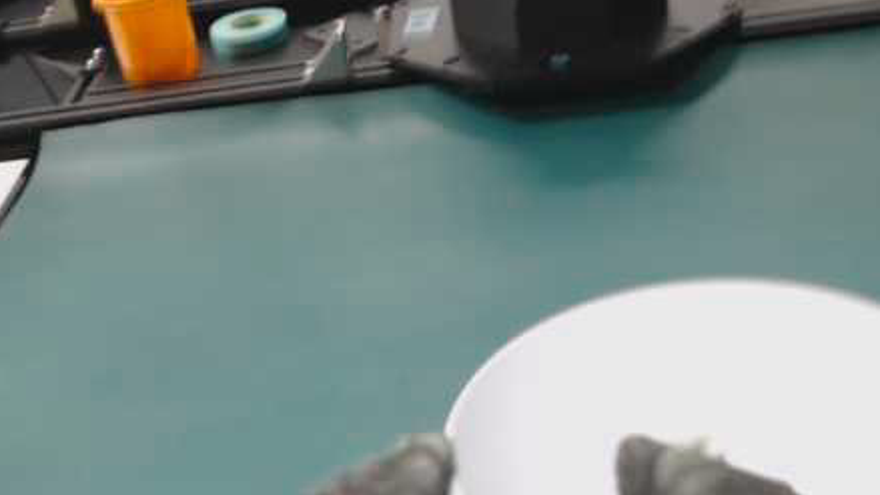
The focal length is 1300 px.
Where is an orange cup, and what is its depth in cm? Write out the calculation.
Position in the image: (143, 5)
Edge pixels: (109, 32), (190, 20)
Size in pixels = sqrt((190 - 109)**2 + (32 - 20)**2) = 82 px
Physical size ~ 4.8 cm
Distance from the camera = focal length * physical size / size in pixels = 1300 * 4.8 / 82 = 76.1 cm
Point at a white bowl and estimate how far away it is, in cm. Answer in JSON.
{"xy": [824, 391], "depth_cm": 40.1}
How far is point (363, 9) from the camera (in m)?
0.861
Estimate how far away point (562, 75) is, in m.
0.667
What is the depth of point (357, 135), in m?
0.688
